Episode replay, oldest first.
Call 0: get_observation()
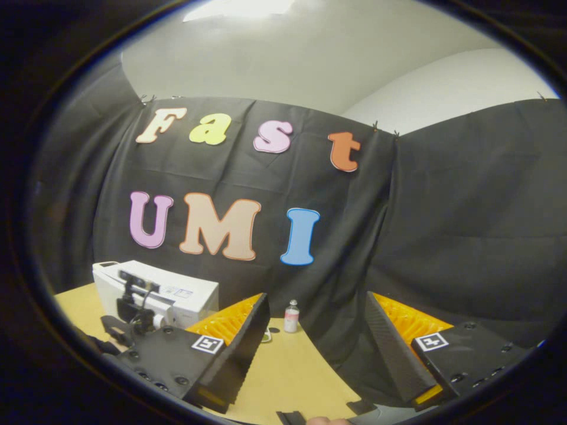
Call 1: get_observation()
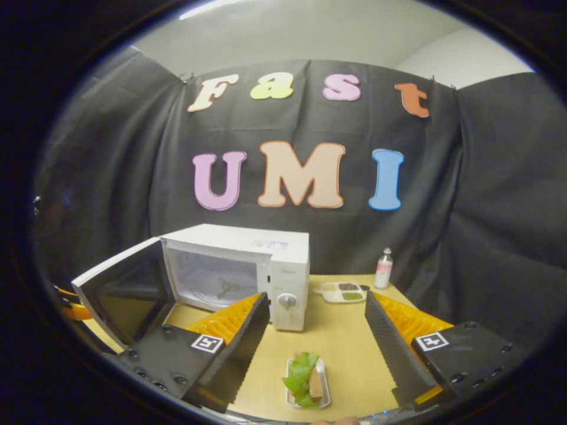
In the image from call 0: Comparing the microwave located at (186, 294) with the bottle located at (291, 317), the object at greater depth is the bottle.
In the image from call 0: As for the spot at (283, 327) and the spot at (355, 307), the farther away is the spot at (355, 307).
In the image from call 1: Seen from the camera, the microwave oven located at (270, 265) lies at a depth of 0.433 m.
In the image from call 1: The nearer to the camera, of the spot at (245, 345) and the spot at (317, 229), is the spot at (245, 345).
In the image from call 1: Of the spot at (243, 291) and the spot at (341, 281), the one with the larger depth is the spot at (341, 281).
